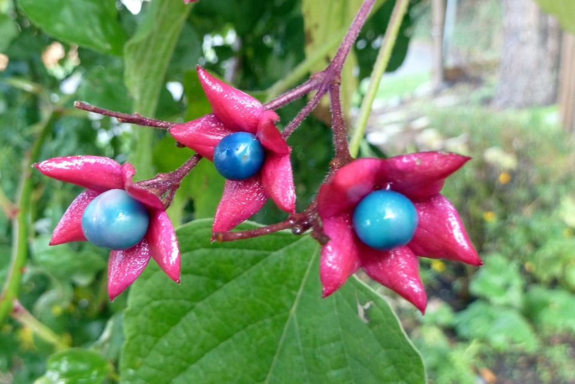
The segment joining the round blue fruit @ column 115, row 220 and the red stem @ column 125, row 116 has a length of 1.2 centimeters.
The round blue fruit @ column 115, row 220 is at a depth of 7.2 centimeters.
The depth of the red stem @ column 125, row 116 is 7.5 centimeters.
